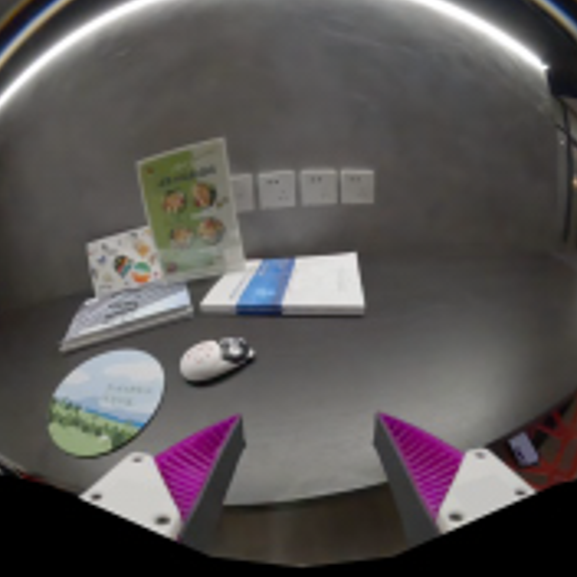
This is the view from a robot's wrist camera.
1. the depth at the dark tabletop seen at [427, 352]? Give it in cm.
The dark tabletop seen at [427, 352] sits about 37 centimeters away.
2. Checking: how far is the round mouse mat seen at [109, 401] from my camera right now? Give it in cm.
Estimated at 32 centimeters.
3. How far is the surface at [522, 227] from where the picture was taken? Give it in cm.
It's about 77 centimeters away.
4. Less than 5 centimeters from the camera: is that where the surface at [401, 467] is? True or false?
False
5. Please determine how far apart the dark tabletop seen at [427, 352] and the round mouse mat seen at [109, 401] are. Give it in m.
Somewhere around 0.46 meters.
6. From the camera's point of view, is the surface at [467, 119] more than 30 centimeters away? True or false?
True
